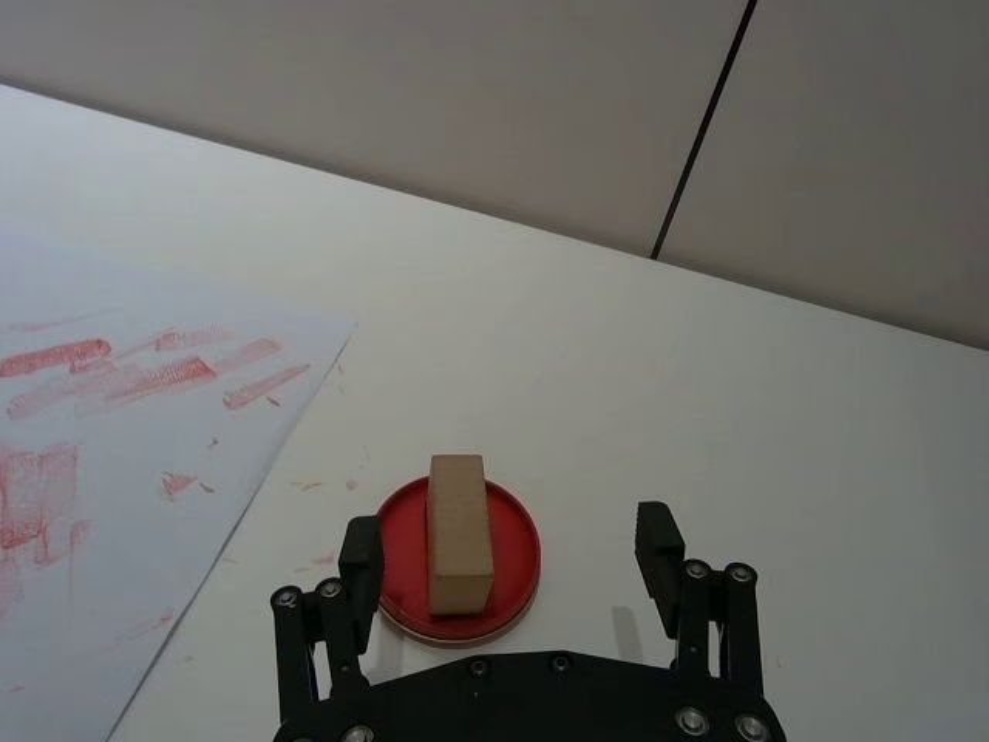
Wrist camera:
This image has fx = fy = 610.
<question>Please report the distance between the lens and the stamp. Measure in inches. No need to be exact. Reply in plain English.</question>
<answer>The distance from the camera to the stamp comes out to 8 inches.</answer>
<question>What is the longest dimension of the stamp? Measure in inches. No need to be exact. Reply in plain English.</question>
<answer>The estimate for the length of the stamp is 2 inches.</answer>
<question>0.3 inches of clearance, enough for the stamp? True or false?</question>
<answer>false</answer>
